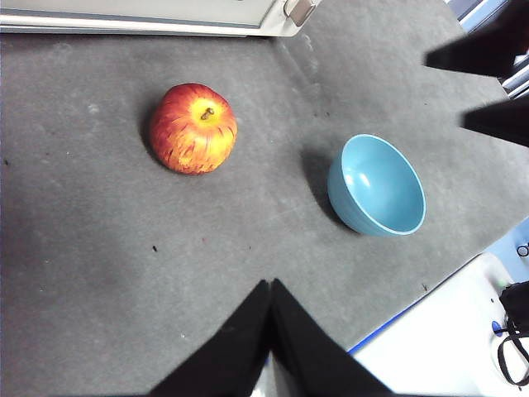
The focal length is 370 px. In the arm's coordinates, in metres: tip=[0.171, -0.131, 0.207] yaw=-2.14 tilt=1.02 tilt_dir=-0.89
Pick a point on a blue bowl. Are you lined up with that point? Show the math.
Blue bowl: at (378, 186)
Spot straight below the gripper: (146, 377)
Offset right in the image ≈ 0.242 m
Offset up in the image ≈ 0.232 m
Image right, in the arm's axes = (cos(yaw), sin(yaw)) = (cos(-2.14), sin(-2.14)) = (-0.539, -0.842)
Image up, in the arm's axes = (-sin(yaw), cos(yaw)) = (0.842, -0.539)
Move = offset right × image right + offset up × image up = 0.242 × (-0.539, -0.842) + 0.232 × (0.842, -0.539) = (0.065, -0.329) m
Target = tip + move = (0.171, -0.131) + (0.065, -0.329) = (0.236, -0.460) m
Distance to move = √(0.065² + (-0.329)²) = 0.335 m
Lined up (within 0.02 m)? 0.335 ≥ 0.02, so no
